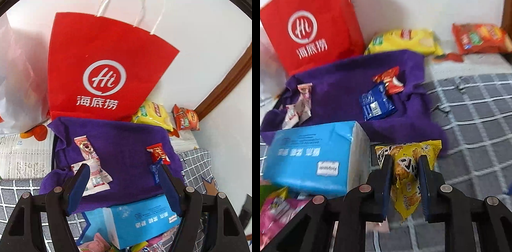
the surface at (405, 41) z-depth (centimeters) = 32.4
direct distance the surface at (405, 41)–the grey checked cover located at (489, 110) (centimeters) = 24.8
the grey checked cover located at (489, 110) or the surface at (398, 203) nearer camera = surface at (398, 203)
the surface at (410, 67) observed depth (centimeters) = 26.5
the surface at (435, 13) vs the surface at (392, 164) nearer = surface at (392, 164)
